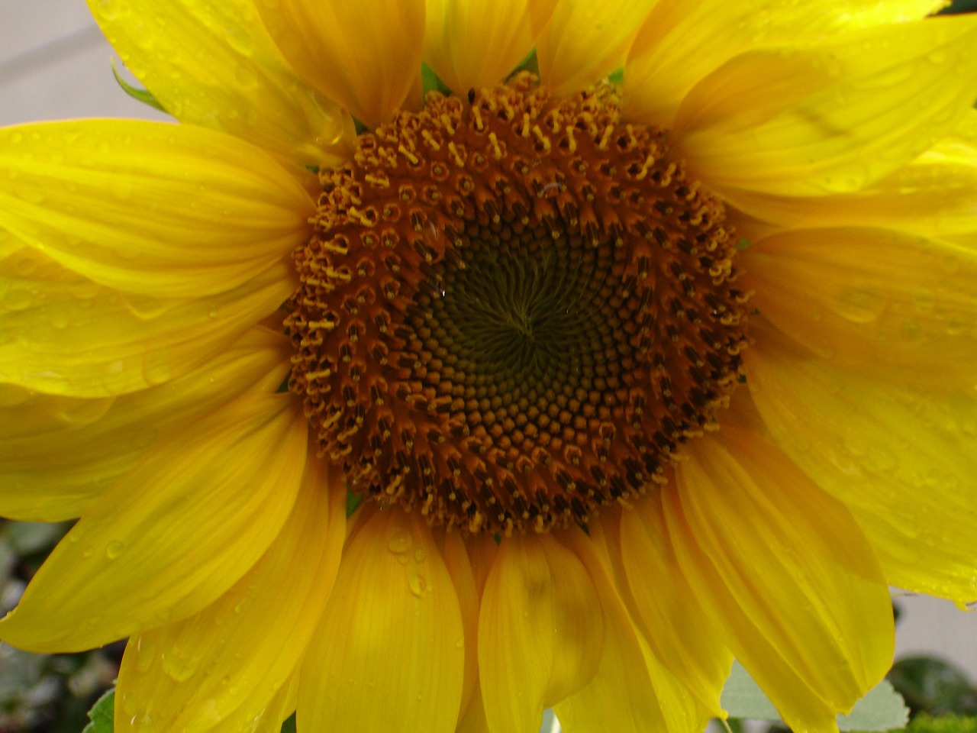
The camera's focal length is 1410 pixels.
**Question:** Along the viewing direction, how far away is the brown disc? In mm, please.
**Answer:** Roughly 290 millimetres.

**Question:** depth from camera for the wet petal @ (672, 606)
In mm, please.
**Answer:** Depth: 288 millimetres.

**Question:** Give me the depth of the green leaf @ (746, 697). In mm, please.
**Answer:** Depth: 352 millimetres.

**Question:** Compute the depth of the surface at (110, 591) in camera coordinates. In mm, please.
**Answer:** Approximately 253 millimetres.

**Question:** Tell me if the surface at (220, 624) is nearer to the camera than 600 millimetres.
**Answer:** Yes

